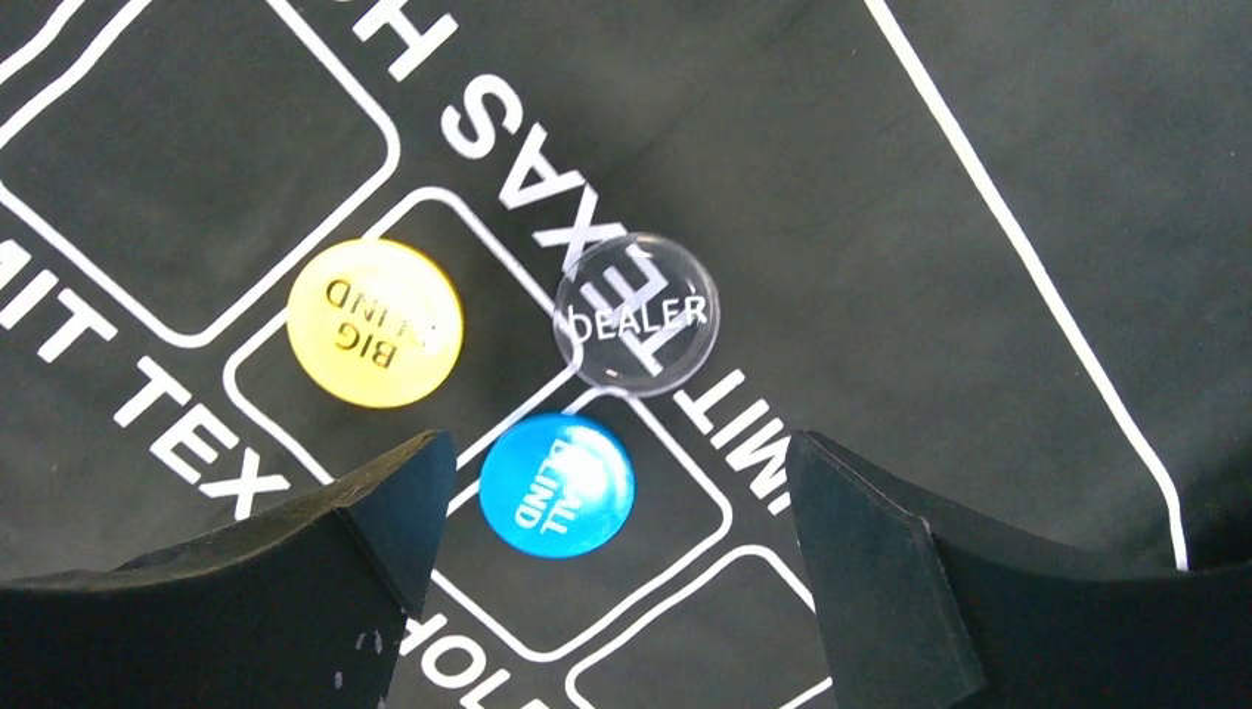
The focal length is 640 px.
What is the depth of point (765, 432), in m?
0.212
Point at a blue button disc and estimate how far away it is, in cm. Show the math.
Position in the image: (558, 473)
Edges: (480, 485), (634, 485)
Size in the image = 634 − 480 = 154 px
Physical size ≈ 5.0 cm
Depth = focal length × physical size / size in the image = 640 × 5.0 / 154 = 20.8 cm
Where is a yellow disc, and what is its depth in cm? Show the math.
Position in the image: (375, 324)
Edges: (287, 324), (462, 324)
Size in the image = 462 − 287 = 175 px
Physical size ≈ 5.1 cm
Depth = focal length × physical size / size in the image = 640 × 5.1 / 175 = 18.7 cm
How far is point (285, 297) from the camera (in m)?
0.188
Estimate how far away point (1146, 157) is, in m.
0.195
